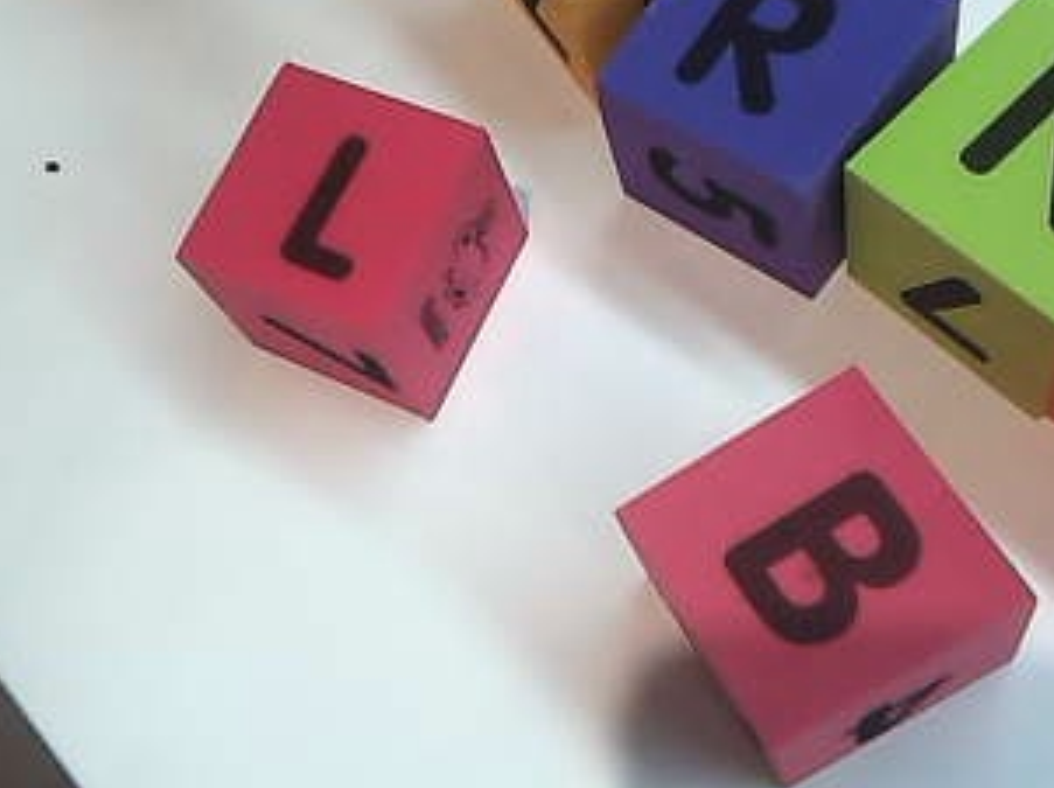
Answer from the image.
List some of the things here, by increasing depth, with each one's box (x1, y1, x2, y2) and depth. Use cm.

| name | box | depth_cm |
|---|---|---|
| red letter block | [620, 371, 1036, 784] | 27.5 |
| red letter block | [179, 63, 525, 417] | 32.4 |

